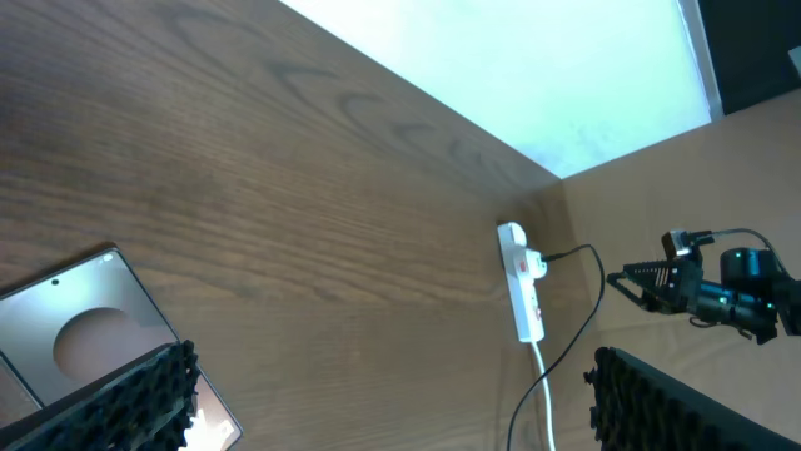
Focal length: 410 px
**Question:** Along the gripper's pointing direction, would the phone at pixel (81, 318) lie beyond a 12 inches advance? Write 1 for yes and 0 for no.
**Answer:** 0

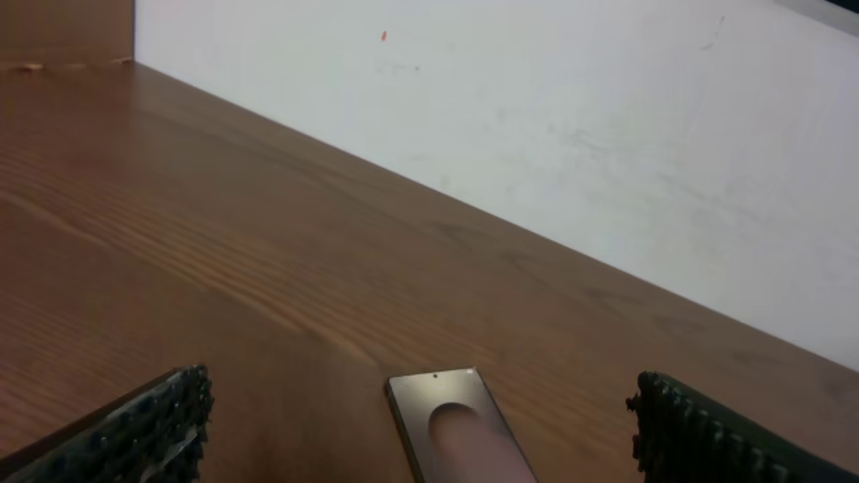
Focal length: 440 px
**Question:** Along the gripper's pointing direction, would the phone at pixel (461, 444) lie beyond a 2 inches advance? Write 1 for yes and 0 for no.
**Answer:** 1

